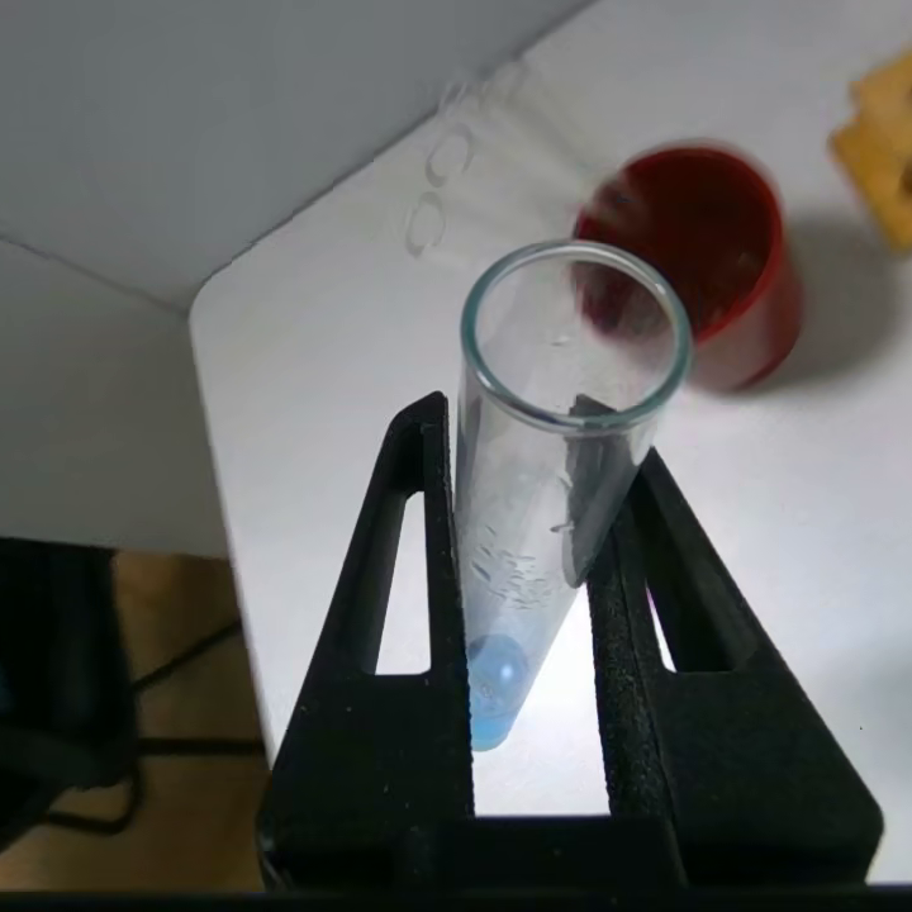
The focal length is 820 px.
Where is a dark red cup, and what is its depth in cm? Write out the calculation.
Pixel: (688, 210)
Endpoints: (629, 162), (793, 345)
Apparent size = √((793 − 629)² + (345 − 162)²) = 246 px
Physical size ≈ 10.2 cm
Distance from the camera = focal length × physical size / apparent size = 820 × 10.2 / 246 = 34.0 cm
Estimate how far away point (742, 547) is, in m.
0.358
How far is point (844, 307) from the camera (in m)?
0.355
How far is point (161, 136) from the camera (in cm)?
46.1
